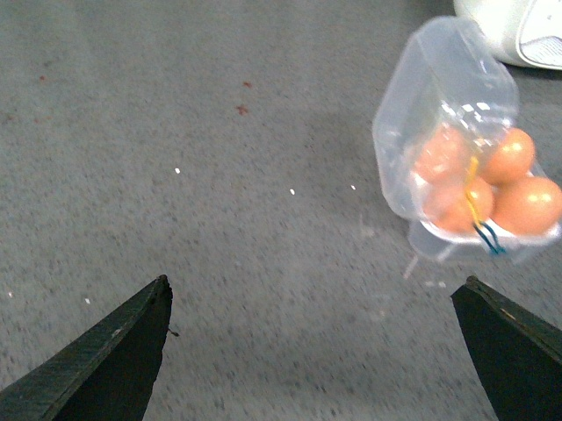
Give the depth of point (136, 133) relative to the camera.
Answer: around 0.351 m
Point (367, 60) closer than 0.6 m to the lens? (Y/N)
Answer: Y
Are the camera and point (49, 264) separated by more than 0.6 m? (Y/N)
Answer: N
